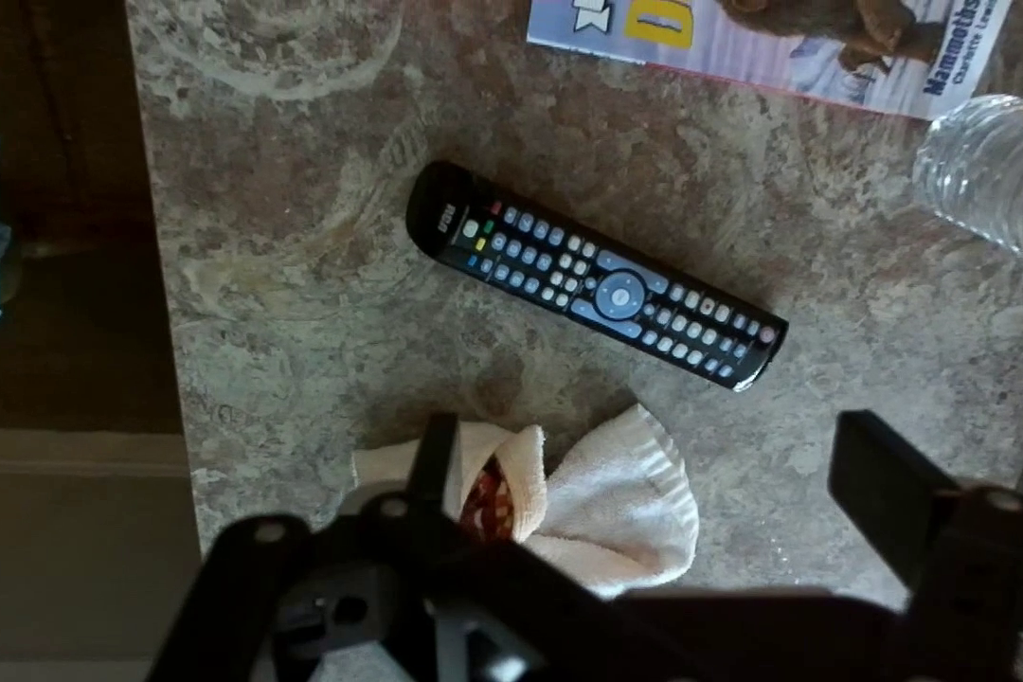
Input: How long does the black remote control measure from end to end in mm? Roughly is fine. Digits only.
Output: 214
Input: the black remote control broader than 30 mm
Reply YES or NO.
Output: YES.
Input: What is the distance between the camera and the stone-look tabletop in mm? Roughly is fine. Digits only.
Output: 397
